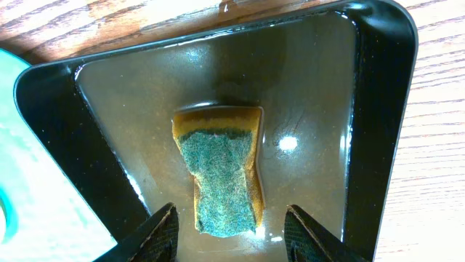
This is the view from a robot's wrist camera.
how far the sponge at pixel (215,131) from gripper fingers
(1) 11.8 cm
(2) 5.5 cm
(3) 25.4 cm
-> (2) 5.5 cm
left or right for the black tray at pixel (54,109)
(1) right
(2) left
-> (2) left
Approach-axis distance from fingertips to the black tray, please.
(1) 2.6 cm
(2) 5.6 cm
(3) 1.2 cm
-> (2) 5.6 cm
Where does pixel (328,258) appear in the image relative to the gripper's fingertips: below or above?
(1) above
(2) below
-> (2) below
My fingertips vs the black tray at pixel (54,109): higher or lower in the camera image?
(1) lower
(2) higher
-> (1) lower
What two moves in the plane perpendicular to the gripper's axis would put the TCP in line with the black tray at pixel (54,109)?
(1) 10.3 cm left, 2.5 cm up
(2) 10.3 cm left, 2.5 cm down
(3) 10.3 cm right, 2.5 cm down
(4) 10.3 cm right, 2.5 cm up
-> (1) 10.3 cm left, 2.5 cm up
